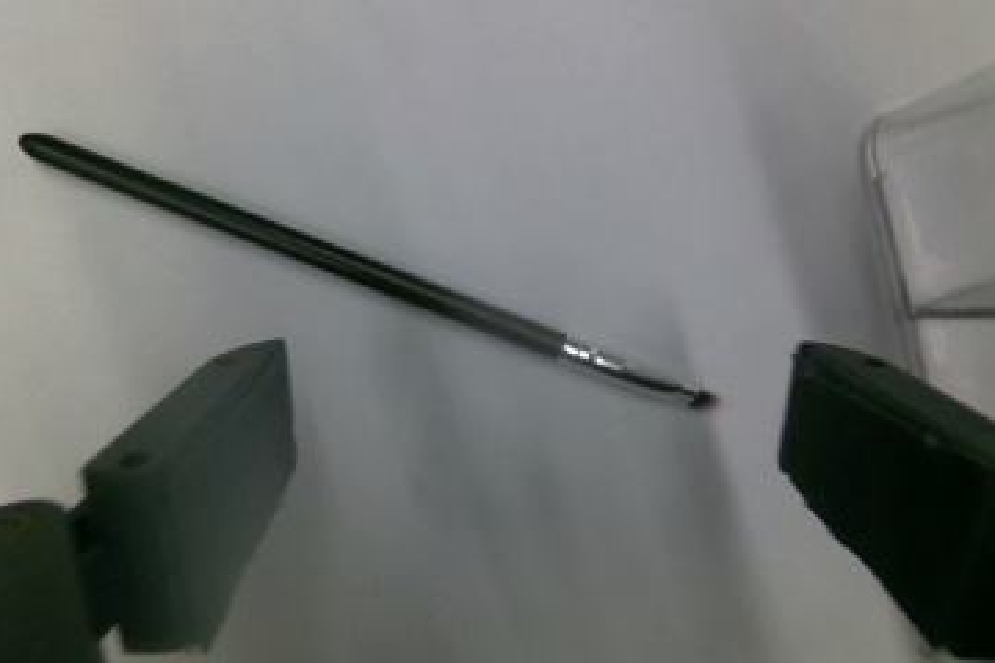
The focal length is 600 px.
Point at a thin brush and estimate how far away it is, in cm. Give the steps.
Position in the image: (355, 261)
Endpoints: (20, 139), (714, 405)
Size in pixels = sqrt((714 - 20)**2 + (405 - 139)**2) = 743 px
True size ~ 15.2 cm
Depth = focal length * true size / size in pixels = 600 * 15.2 / 743 = 12.3 cm
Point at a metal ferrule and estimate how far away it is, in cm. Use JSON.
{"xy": [590, 357], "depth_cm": 12.7}
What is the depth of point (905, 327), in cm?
13.0
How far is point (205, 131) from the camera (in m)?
0.122
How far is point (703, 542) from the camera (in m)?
0.130
